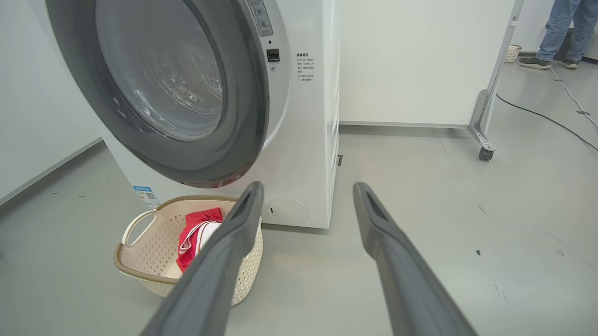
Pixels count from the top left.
### ok so point (311, 179) and point (536, 35), which one is further away from the camera in this shot
point (536, 35)

### ok so point (349, 88) and point (272, 36), which one is further away from the camera in this shot
point (349, 88)

### ok so point (321, 252) and point (479, 66), which one is further away from the camera in this shot
point (479, 66)

### How far is point (52, 27) from me, looking through this camera (centimeters)?
41.0 centimetres

